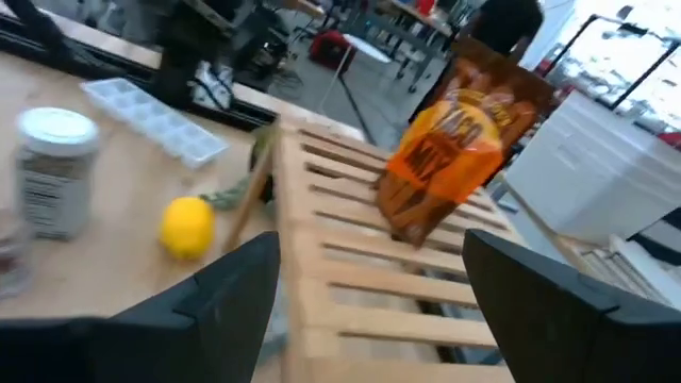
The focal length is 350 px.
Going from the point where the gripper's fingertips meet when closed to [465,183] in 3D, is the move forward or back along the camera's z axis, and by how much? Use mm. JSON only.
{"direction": "forward", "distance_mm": 100}

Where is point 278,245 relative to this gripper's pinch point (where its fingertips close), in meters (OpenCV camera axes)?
(-0.030, -0.001, 0.000)

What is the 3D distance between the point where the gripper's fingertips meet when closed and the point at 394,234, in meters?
0.129

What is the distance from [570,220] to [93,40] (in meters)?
1.149

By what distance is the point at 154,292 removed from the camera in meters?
0.300

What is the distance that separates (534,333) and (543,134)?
1.144 m

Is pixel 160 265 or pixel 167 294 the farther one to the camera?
pixel 160 265

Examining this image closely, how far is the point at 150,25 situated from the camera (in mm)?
463

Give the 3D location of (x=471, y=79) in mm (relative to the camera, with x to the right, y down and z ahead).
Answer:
(85, -70, 218)

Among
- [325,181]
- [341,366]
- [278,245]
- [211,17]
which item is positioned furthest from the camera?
[211,17]

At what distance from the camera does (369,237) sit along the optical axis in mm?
217

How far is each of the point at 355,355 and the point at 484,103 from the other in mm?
271

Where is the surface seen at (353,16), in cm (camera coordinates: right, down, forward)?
(18.1, -206.0, 409.1)

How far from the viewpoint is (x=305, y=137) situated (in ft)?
0.918

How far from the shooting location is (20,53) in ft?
1.484

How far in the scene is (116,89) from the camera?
1.518 feet

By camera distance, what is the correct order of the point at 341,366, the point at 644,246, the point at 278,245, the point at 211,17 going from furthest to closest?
1. the point at 644,246
2. the point at 211,17
3. the point at 341,366
4. the point at 278,245

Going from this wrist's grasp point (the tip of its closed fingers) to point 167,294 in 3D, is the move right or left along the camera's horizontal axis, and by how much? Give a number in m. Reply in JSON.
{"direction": "left", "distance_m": 0.044}

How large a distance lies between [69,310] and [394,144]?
309.7cm

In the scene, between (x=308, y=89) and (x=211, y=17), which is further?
(x=308, y=89)

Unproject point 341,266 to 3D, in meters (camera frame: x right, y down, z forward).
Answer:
(0.001, 0.042, 0.186)

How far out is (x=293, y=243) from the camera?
0.183m

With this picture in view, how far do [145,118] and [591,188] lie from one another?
102.5 cm

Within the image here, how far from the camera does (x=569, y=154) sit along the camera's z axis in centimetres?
95.7

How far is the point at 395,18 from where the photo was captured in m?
4.309

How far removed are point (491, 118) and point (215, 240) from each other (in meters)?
0.296
